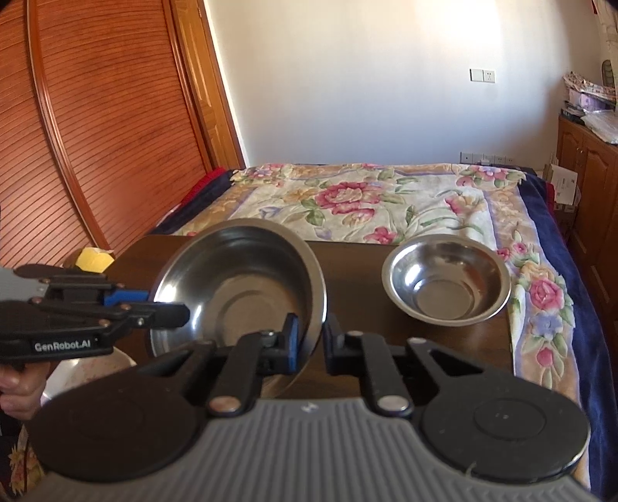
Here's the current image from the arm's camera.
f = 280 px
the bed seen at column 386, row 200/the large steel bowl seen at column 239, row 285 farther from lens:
The bed
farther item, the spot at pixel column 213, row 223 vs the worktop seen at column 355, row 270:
The spot at pixel column 213, row 223
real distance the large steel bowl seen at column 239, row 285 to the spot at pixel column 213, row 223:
97.0 cm
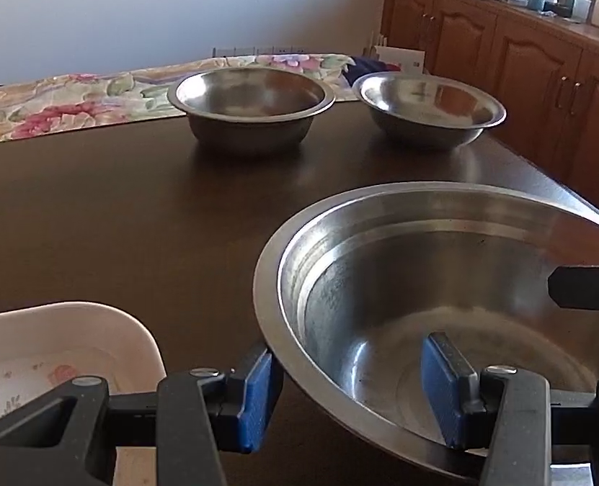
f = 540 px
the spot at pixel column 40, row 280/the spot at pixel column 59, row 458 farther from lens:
The spot at pixel column 40, row 280
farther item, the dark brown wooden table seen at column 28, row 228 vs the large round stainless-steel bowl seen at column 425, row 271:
The dark brown wooden table
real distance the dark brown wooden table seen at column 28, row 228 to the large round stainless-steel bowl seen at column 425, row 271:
24.5 cm
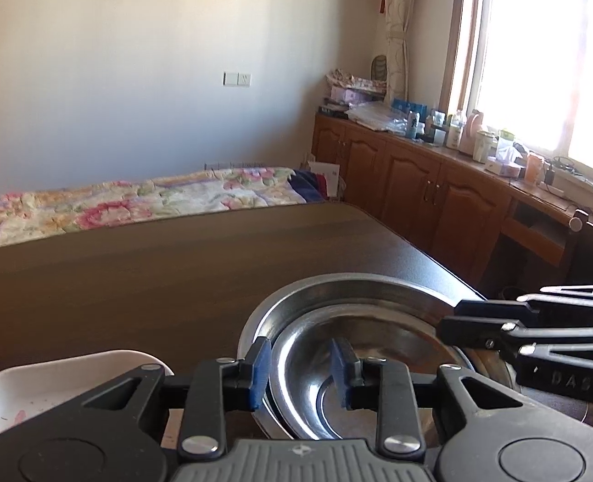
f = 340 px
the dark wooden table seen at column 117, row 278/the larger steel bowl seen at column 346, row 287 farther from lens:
The dark wooden table
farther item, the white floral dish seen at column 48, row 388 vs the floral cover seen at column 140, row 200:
The floral cover
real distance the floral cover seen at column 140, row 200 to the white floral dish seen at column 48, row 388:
111.6 cm
